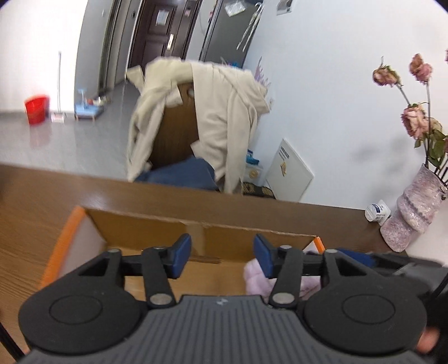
Input: quick check: the plush toy at (256,277) or the small white bottle at (378,210) closer to cam?
Output: plush toy
Input: Checking: how far is point (176,250) from my camera right now? Use millimeters.
Output: 101
Input: From where this photo was taken, how far away is point (252,161)? Use millimeters.
Output: 1572
Input: Point (308,97) is it farther from camera than point (348,88)?
Output: Yes
Input: Is point (188,107) located more distant from the camera compared to point (249,15)?
Output: No
Input: What's the distance to point (285,30) from the camera position? Use millimeters.
Output: 1320
